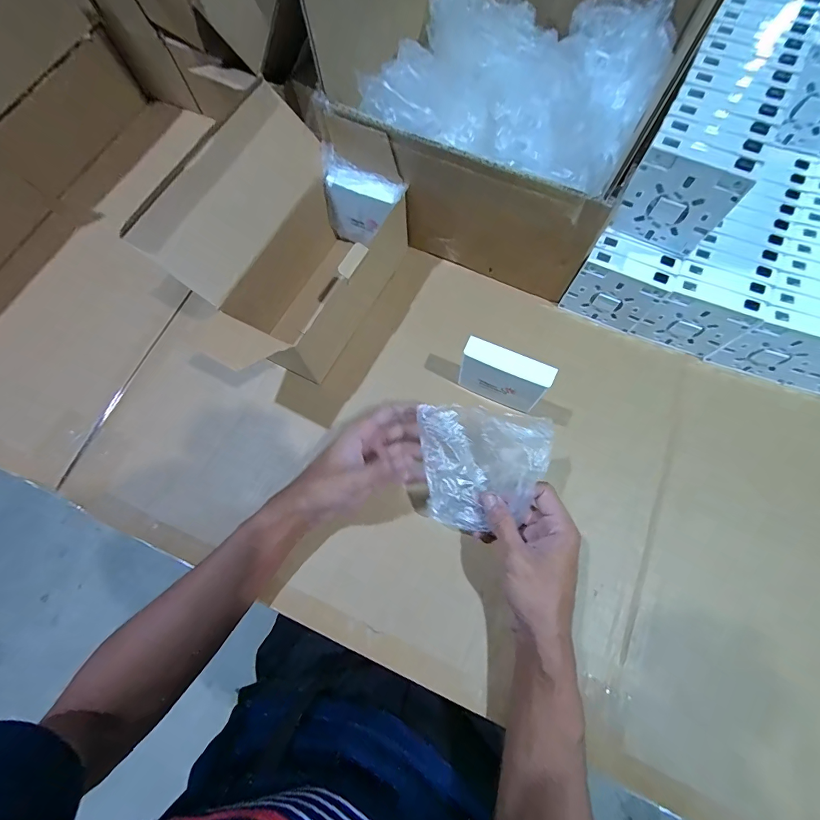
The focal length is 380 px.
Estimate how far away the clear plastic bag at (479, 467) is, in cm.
35.1
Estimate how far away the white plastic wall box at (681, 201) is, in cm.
35.3
